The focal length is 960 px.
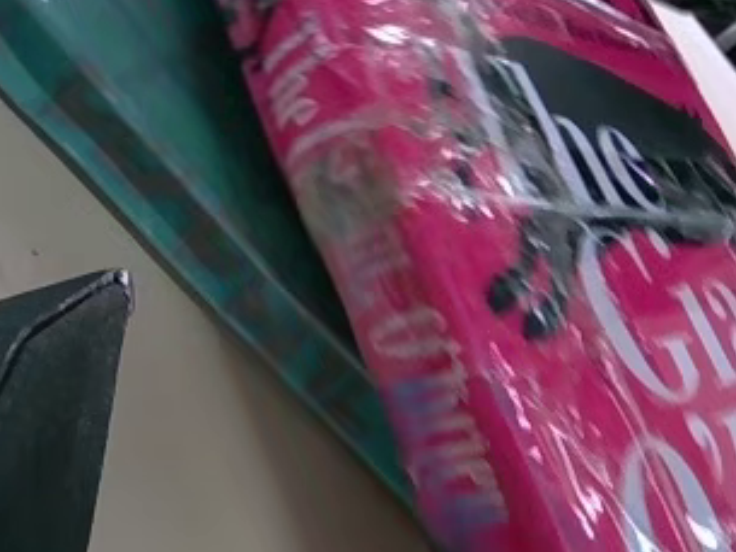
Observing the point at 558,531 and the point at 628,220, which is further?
the point at 628,220

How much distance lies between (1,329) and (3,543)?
0.058 feet

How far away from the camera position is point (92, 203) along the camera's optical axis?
0.19m

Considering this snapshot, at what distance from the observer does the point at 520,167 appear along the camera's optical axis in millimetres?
199

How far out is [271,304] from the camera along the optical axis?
0.19 meters

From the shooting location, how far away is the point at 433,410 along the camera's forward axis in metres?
0.16

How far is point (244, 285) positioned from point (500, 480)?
64mm

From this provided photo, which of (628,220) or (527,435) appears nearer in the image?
(527,435)

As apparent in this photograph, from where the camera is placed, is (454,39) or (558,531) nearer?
(558,531)

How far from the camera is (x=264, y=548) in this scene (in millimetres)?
174

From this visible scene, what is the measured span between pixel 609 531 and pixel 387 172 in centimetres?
7.3

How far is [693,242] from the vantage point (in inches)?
9.55

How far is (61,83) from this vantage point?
178 mm

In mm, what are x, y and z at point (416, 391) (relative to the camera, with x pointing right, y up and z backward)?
(8, -20, -164)

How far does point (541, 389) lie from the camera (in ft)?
0.55

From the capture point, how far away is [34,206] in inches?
7.18

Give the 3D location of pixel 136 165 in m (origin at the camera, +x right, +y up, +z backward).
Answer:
(-0.044, 0.021, -0.182)

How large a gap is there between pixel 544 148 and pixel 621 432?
0.222ft

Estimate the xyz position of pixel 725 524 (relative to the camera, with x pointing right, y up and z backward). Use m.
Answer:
(0.069, -0.048, -0.183)

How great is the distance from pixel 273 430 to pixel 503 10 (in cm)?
11.7
